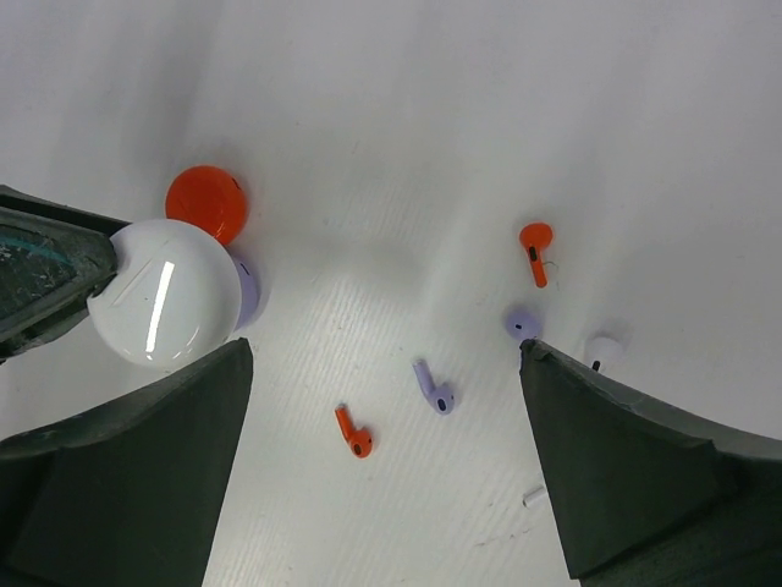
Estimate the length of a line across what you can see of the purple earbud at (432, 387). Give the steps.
Physical size ≈ 3.1 cm
Edge pixels: (413, 368), (452, 408)
Apparent size = √((452 − 413)² + (408 − 368)²) = 56 px
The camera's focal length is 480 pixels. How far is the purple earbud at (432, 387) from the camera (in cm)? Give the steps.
Distance from the camera = focal length × physical size ÷ apparent size = 480 × 3.1 ÷ 56 = 26.6 cm
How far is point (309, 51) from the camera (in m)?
0.27
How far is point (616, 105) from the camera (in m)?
0.23
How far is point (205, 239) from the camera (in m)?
0.15
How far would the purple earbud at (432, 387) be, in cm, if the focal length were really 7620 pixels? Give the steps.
Distance from the camera = focal length × physical size ÷ apparent size = 7620 × 3.1 ÷ 56 = 421.8 cm
